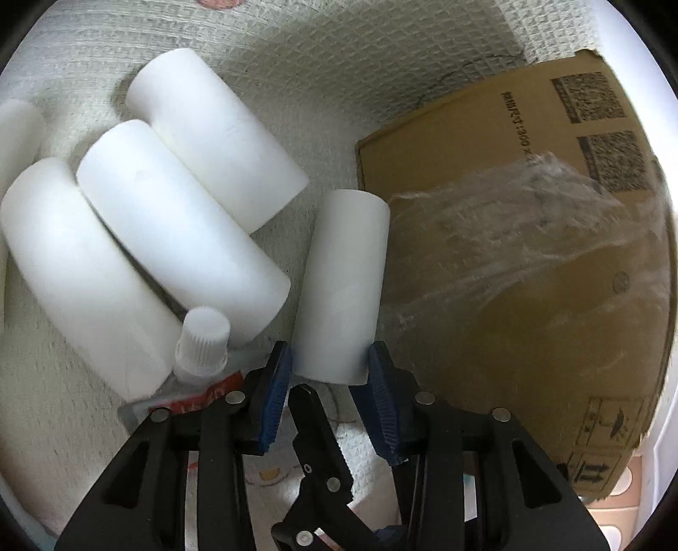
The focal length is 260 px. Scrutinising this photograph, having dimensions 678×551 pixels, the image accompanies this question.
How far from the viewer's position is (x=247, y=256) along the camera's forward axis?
99 millimetres

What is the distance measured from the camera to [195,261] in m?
0.086

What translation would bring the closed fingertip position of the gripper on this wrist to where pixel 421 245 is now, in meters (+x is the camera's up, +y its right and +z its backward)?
(0.057, 0.052, -0.015)

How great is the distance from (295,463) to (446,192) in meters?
0.199

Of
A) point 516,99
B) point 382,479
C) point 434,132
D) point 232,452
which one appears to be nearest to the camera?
point 232,452

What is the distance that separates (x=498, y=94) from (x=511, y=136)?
31 mm

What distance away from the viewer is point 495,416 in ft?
0.204

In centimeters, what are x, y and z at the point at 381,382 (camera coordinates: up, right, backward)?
(-3.6, 1.8, -9.1)

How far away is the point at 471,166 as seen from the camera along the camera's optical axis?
11.4 centimetres

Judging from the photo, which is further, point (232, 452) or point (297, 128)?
point (297, 128)

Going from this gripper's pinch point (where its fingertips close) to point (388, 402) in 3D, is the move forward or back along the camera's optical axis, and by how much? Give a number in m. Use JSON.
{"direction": "back", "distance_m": 0.051}

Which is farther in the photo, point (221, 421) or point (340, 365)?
point (340, 365)

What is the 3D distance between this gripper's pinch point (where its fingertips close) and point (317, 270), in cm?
4.3

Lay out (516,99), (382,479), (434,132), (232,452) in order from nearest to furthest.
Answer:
1. (232,452)
2. (516,99)
3. (434,132)
4. (382,479)

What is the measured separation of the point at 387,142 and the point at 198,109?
12.6 cm

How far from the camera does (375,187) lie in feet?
0.563

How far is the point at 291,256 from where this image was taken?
154 mm

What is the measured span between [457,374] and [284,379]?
101mm

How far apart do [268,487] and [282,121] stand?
0.245m

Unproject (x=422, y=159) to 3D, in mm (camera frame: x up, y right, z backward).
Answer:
(76, 54, -139)

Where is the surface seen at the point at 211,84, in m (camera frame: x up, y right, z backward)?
(0.090, -0.055, -0.082)

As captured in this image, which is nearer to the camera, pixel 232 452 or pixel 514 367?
pixel 232 452

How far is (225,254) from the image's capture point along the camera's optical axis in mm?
93

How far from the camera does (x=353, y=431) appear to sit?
18.4 centimetres

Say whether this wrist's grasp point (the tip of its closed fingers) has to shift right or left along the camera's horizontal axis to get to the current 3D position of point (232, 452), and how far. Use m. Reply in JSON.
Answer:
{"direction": "left", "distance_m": 0.026}

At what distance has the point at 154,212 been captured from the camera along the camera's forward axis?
7.5 cm

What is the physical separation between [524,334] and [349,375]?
9.1cm
